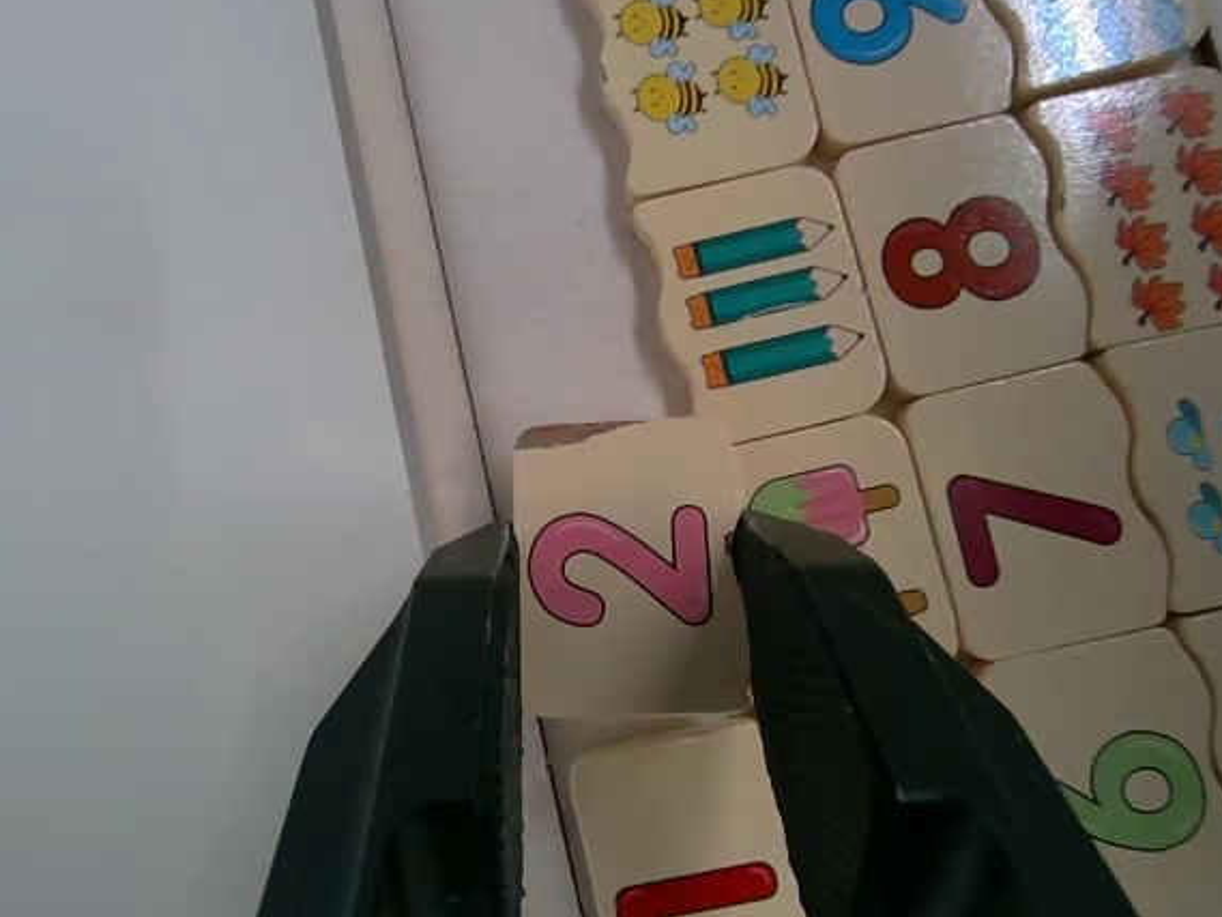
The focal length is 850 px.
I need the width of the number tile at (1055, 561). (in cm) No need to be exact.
Best guess: 3 cm.

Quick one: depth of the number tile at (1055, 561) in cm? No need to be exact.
It's about 11 cm away.

